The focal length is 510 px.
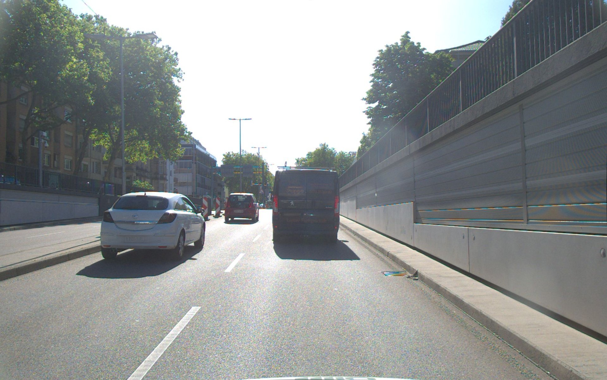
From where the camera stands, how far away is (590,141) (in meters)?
5.12

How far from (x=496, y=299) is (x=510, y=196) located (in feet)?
4.58

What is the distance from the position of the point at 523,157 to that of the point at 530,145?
290mm

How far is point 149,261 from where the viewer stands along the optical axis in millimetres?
10817

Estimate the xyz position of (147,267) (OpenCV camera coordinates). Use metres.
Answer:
(-3.20, 1.52, 10.16)

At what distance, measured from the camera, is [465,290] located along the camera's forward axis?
7279 millimetres

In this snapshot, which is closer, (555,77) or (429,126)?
(555,77)

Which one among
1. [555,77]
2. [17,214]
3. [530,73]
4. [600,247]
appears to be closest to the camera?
[600,247]

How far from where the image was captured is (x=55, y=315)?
6.19 metres

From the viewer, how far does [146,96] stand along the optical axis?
49435mm

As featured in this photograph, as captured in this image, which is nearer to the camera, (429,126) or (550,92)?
(550,92)

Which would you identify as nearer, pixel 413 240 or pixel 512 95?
pixel 512 95

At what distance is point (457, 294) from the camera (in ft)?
23.7

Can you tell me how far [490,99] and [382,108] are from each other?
1667 inches

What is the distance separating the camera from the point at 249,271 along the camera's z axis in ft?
31.9

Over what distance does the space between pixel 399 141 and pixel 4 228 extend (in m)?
19.2

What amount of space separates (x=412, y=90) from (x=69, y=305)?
42.0 meters

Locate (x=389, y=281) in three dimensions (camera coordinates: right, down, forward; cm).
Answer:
(142, 158, 896)

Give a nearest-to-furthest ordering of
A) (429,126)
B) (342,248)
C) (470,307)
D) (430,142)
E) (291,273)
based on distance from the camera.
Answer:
(470,307) → (291,273) → (430,142) → (429,126) → (342,248)

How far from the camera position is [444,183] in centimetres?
1019

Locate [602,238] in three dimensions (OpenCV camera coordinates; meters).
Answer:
(2.77, 0.46, 4.82)

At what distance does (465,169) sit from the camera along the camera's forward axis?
29.3 feet

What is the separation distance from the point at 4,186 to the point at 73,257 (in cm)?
1630
